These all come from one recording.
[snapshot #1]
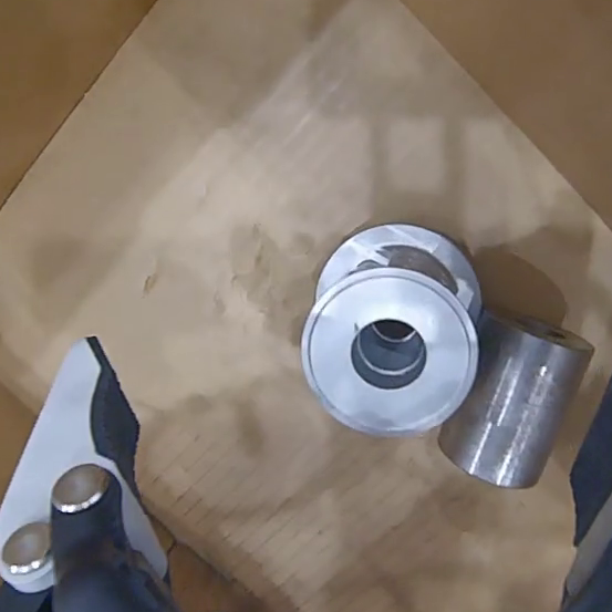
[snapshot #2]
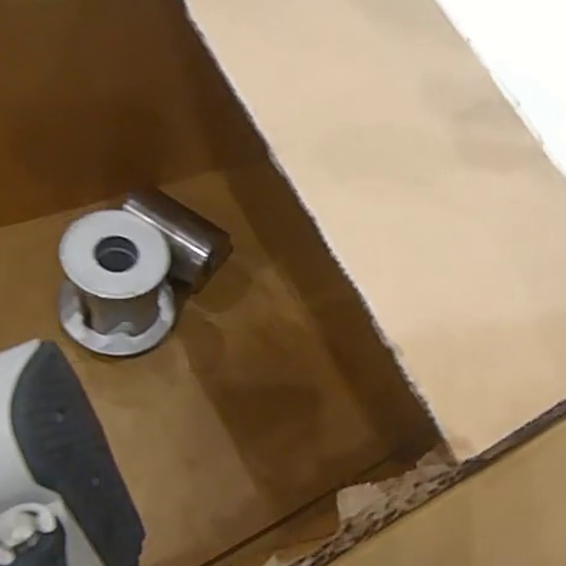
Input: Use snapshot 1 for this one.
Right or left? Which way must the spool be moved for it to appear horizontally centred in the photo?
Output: Left
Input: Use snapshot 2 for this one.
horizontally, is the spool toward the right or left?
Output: Left
